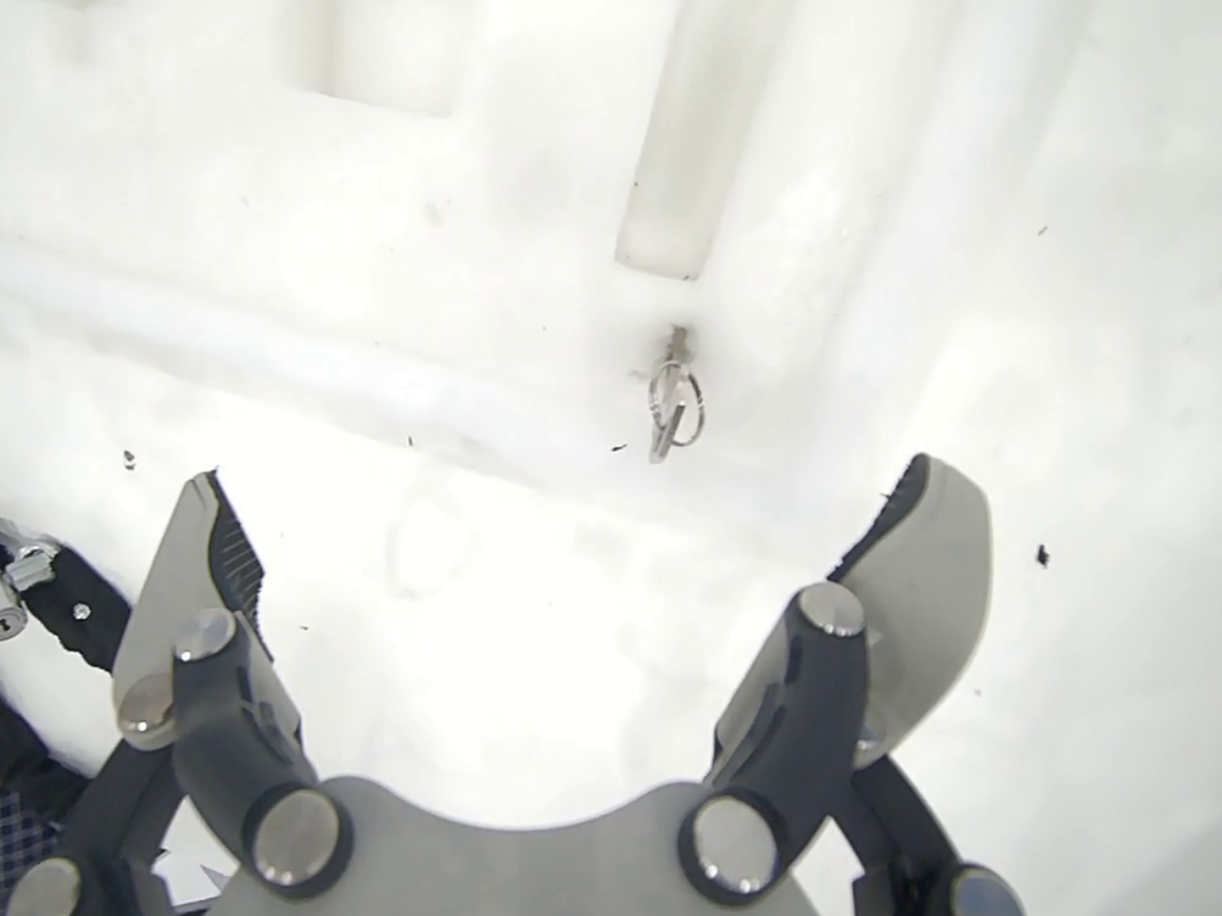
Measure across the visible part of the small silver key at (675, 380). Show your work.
True span ≈ 3.2 cm
Edges: (675, 325), (677, 446)
Apparent span = √((677 − 675)² + (446 − 325)²) = 121 px
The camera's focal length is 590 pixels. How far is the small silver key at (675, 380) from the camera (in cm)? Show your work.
Depth = focal length × true span ÷ apparent span = 590 × 3.2 ÷ 121 = 15.6 cm
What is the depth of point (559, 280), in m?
0.151
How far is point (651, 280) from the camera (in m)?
0.147
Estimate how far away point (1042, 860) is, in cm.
22.1
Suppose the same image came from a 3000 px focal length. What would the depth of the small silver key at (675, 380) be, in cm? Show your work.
Depth = focal length × true span ÷ apparent span = 3000 × 3.2 ÷ 121 = 79.3 cm
